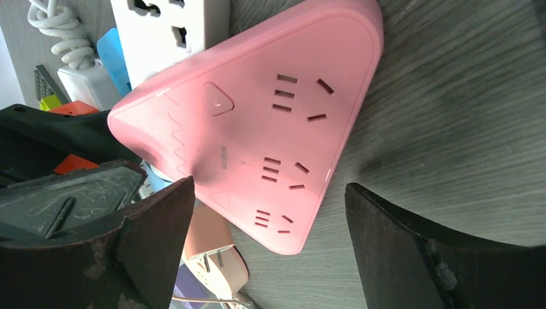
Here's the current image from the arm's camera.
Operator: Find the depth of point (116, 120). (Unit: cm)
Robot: I'd say 14 centimeters.
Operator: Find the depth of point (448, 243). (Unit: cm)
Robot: I'd say 7 centimeters.
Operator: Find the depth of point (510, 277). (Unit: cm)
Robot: I'd say 5 centimeters.
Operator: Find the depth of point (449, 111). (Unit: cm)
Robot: I'd say 11 centimeters.
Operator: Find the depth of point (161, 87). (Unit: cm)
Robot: I'd say 12 centimeters.
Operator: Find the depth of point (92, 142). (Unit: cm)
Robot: I'd say 22 centimeters.
